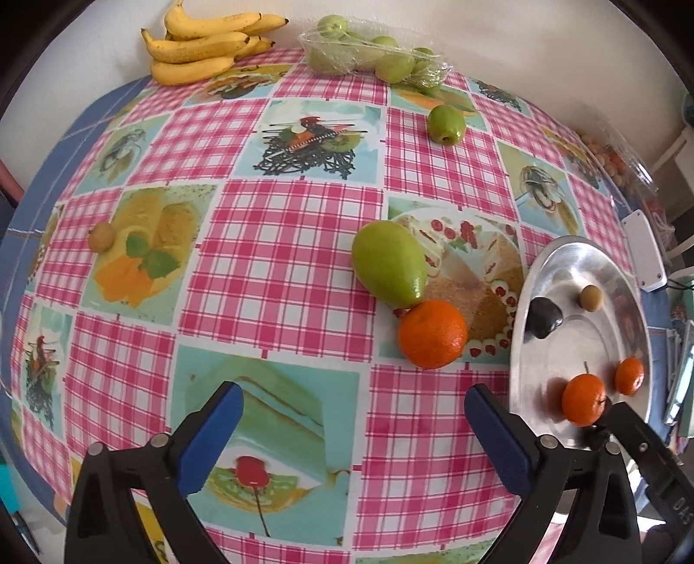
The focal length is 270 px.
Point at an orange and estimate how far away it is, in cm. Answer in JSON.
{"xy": [433, 334], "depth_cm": 12.6}
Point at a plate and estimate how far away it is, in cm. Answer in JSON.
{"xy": [564, 260], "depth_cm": 16.5}
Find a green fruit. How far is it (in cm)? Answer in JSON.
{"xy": [446, 124], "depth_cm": 18.3}
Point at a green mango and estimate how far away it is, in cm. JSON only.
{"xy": [388, 269], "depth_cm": 13.2}
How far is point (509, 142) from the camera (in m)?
0.23
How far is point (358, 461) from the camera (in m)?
0.13
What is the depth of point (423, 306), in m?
0.13
